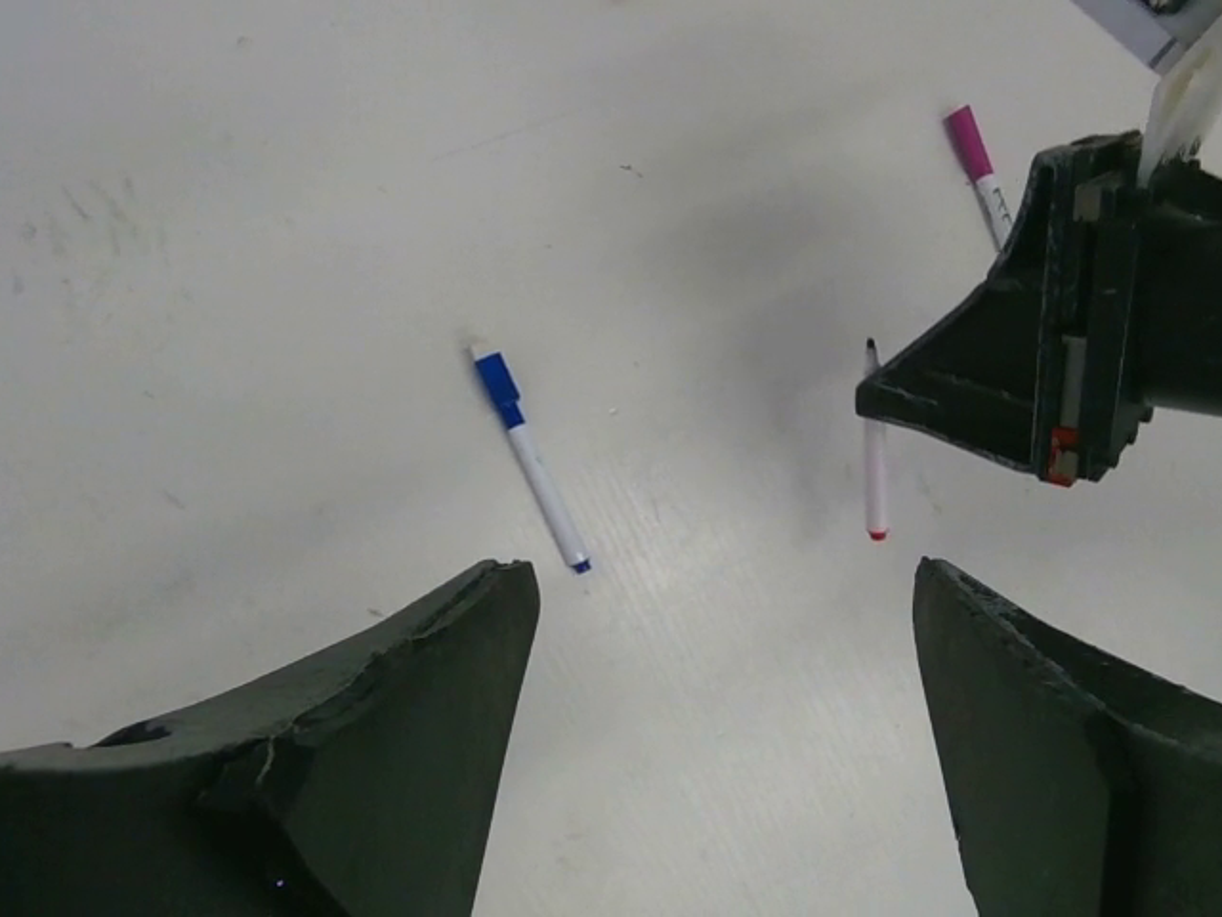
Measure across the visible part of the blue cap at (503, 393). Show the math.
True size ≈ 3.3 cm
Edge pixels: (485, 356), (519, 425)
Size in pixels = √((519 - 485)² + (425 - 356)²) = 77 px
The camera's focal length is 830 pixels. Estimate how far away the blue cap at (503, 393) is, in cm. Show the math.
Distance = focal length · true size / size in pixels = 830 · 3.3 / 77 = 35.6 cm
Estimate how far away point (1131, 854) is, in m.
0.068
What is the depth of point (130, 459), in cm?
33.1
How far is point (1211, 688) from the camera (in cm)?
46.2
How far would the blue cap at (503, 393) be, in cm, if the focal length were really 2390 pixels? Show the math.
Distance = focal length · true size / size in pixels = 2390 · 3.3 / 77 = 102.4 cm
